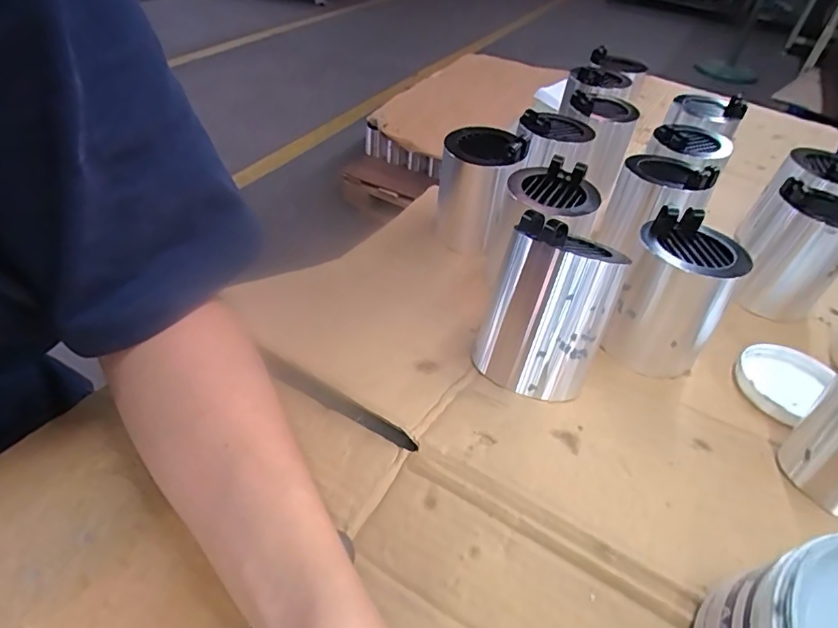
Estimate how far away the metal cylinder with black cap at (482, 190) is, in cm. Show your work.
Edge pixels: (491, 127), (459, 253)
True size ≈ 14.1 cm
Size in pixels = √((491 − 459)² + (253 − 127)²) = 130 px
Focal length ≈ 490 px
Depth = focal length × true size / size in pixels = 490 × 14.1 / 130 = 53.1 cm
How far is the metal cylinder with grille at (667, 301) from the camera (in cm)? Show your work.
Edge pixels: (702, 210), (613, 357)
True size ≈ 15.0 cm
Size in pixels = √((702 − 613)² + (357 − 210)²) = 172 px
Depth = focal length × true size / size in pixels = 490 × 15.0 / 172 = 42.7 cm
